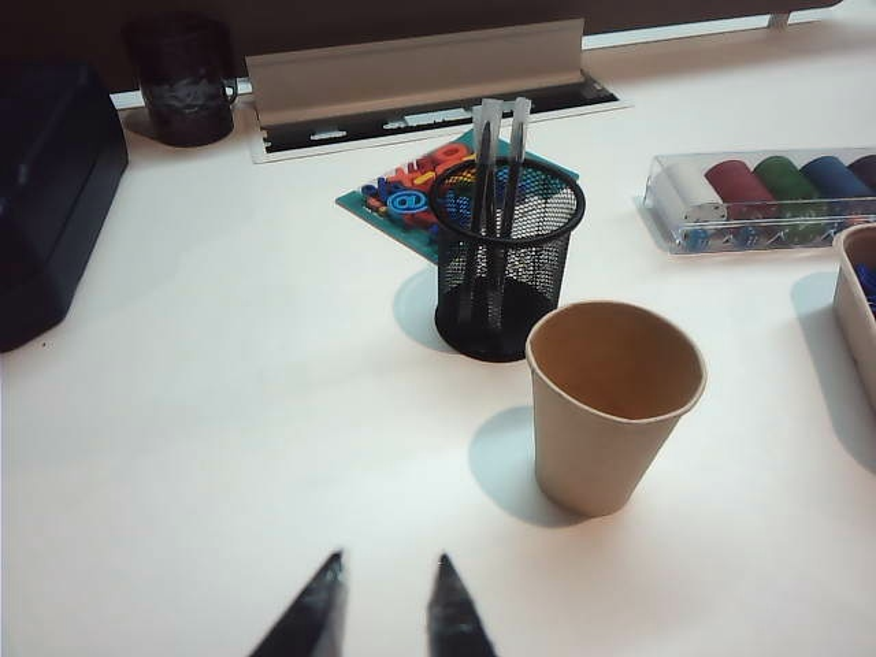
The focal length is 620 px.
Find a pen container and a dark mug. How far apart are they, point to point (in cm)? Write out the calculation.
Pen container: pixel (500, 256), depth ≈ 33.7 cm
Dark mug: pixel (178, 48), depth ≈ 54.3 cm
Gap across the image ≈ 33.4 cm
Depth gap = 54.3 − 33.7 = 20.6 cm
Distance = √(gap across the image² + depth gap²) = √(33.4² + 20.6²) = 39.2 cm
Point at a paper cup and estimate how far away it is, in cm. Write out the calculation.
Location: (619, 372)
Edge pixels: (537, 475), (651, 313)
Size in pixels = √((651 − 537)² + (475 − 313)²) = 198 px
Real size ≈ 10.1 cm
Depth = focal length × real size ÷ size in pixels = 620 × 10.1 ÷ 198 = 31.6 cm
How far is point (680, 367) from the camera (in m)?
0.28
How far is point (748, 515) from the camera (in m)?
0.32
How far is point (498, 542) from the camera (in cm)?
30.9
